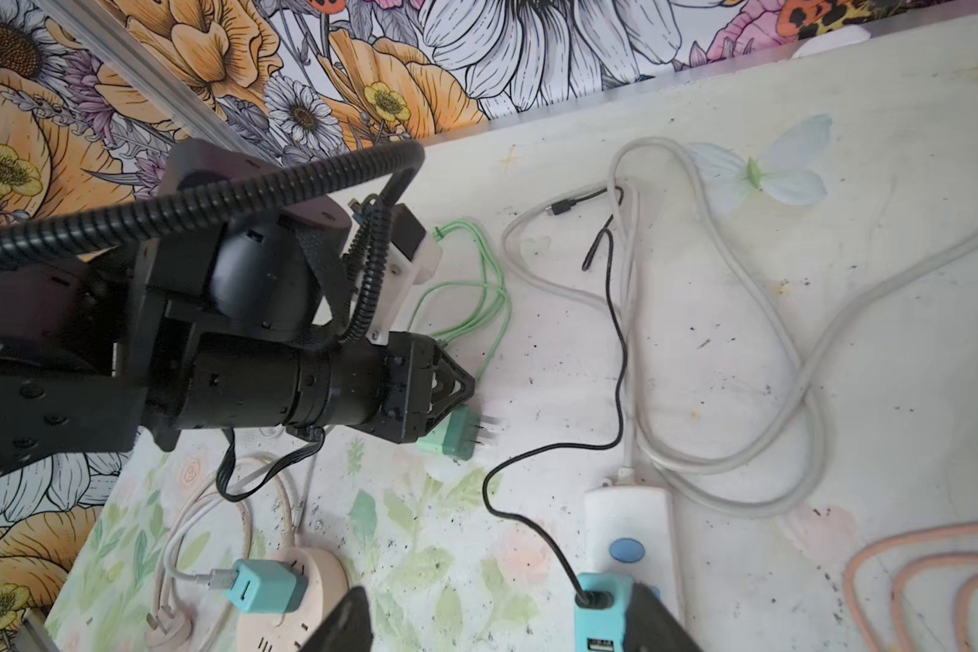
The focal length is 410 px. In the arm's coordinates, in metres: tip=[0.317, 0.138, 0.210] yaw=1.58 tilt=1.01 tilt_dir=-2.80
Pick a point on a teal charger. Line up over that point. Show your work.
Teal charger: pixel (599, 625)
Where the gripper would land: (638, 596)
Error right in the image ≈ -0.007 m
Error up in the image ≈ -0.010 m
Image right, in the arm's axes = (cos(yaw), sin(yaw)) = (cos(1.58), sin(1.58)) = (-0.009, 1.000)
Image up, in the arm's axes = (-sin(yaw), cos(yaw)) = (-1.000, -0.009)
Move = error right × image right + error up × image up = -0.007 × (-0.009, 1.000) + (-0.010) × (-1.000, -0.009) = (0.010, -0.007) m
Goal = tip + move = (0.317, 0.138) + (0.010, -0.007) = (0.327, 0.131) m
Distance to move = √(0.010² + (-0.007)²) = 0.012 m
Lined up before moving (within 0.02 m)? 0.012 < 0.02, so yes
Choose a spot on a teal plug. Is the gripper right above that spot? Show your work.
Teal plug: pixel (266, 590)
Where the gripper would land: (638, 596)
Error right in the image ≈ -0.259 m
Error up in the image ≈ 0.005 m
Image right, in the arm's axes = (cos(yaw), sin(yaw)) = (cos(1.58), sin(1.58)) = (-0.009, 1.000)
Image up, in the arm's axes = (-sin(yaw), cos(yaw)) = (-1.000, -0.009)
Move = error right × image right + error up × image up = -0.259 × (-0.009, 1.000) + 0.005 × (-1.000, -0.009) = (-0.003, -0.259) m
Goal = tip + move = (0.317, 0.138) + (-0.003, -0.259) = (0.314, -0.121) m
Distance to move = √((-0.003)² + (-0.259)²) = 0.259 m
Lined up (within 0.02 m)? 0.259 ≥ 0.02, so no
